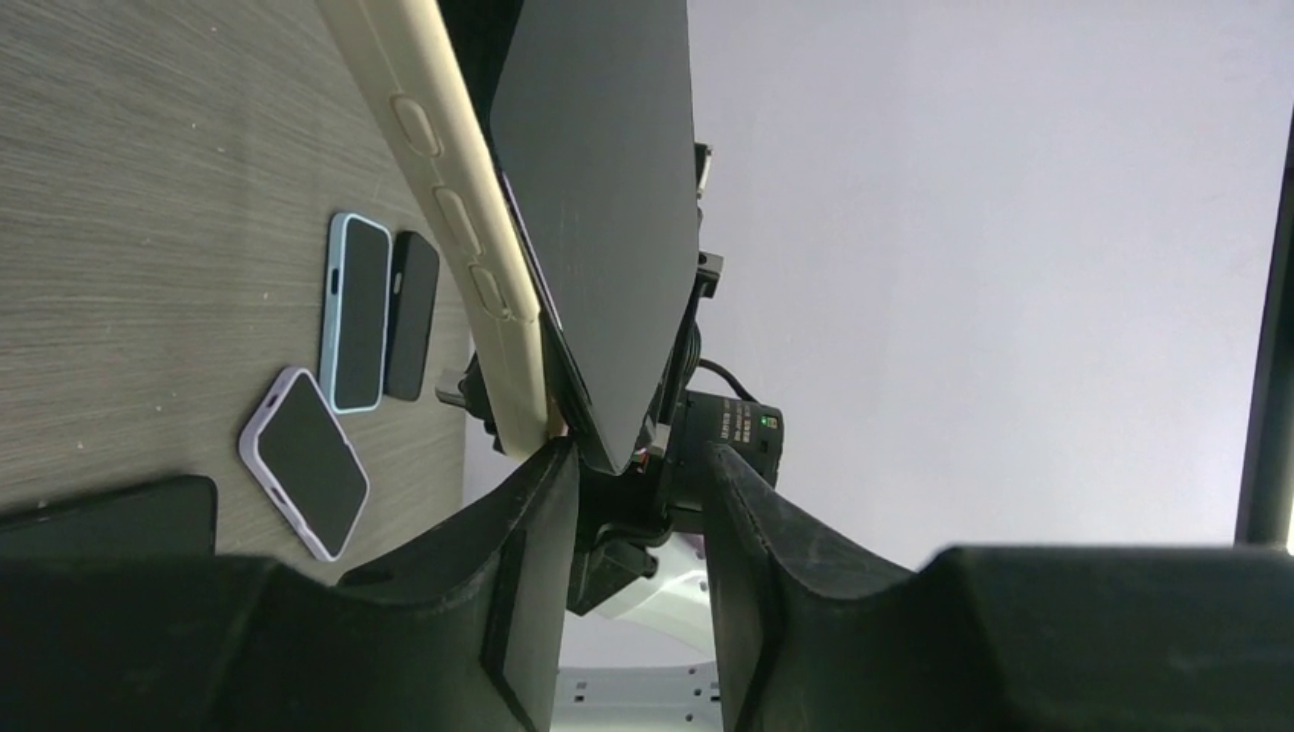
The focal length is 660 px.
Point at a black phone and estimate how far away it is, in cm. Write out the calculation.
Pixel: (415, 263)
Endpoints: (403, 398), (418, 234)
Size in the image = sqrt((418 - 403)**2 + (398 - 234)**2) = 165 px
True size ~ 15.2 cm
Depth = focal length * true size / size in the image = 660 * 15.2 / 165 = 60.8 cm
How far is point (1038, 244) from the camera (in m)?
0.768
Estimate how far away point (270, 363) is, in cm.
43.1
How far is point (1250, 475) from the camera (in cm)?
76.8
